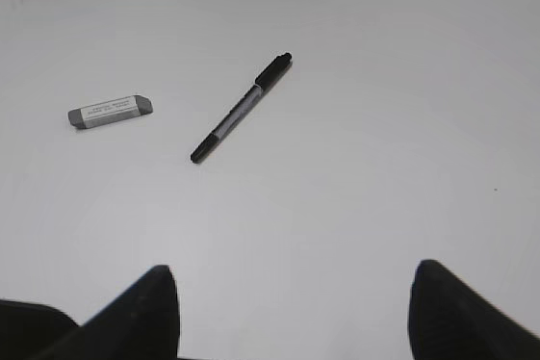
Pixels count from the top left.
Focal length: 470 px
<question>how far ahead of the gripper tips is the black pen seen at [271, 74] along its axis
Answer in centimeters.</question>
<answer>32.6</answer>
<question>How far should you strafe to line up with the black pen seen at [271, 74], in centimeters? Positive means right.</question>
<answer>-1.7</answer>
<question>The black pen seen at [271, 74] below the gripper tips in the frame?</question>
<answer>no</answer>
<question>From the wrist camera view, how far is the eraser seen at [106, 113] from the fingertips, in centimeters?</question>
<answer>32.5</answer>
